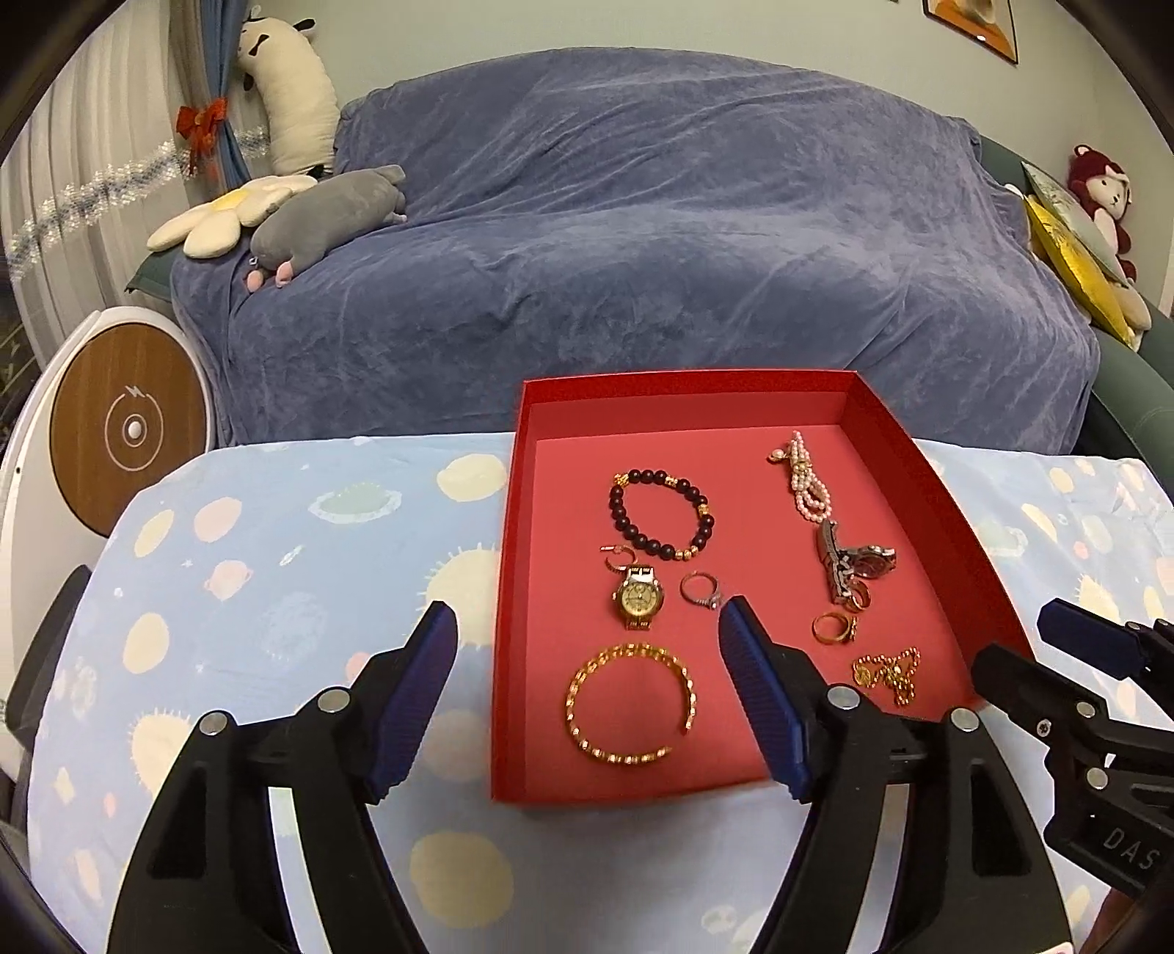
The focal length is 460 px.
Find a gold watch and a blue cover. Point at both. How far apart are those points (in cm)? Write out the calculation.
Gold watch: at (637, 597), depth ≈ 20.6 cm
Blue cover: at (609, 210), depth ≈ 82.5 cm
Gap in the image plane ≈ 64.4 cm
Depth gap = 82.5 - 20.6 = 61.9 cm
Straight-line distance = √(gap in the image plane² + depth gap²) = √(64.4² + 61.9²) = 89.3 cm
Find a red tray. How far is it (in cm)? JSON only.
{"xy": [711, 428], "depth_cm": 31.5}
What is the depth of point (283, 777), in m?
0.06
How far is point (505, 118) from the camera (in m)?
0.90
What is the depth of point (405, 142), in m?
0.95
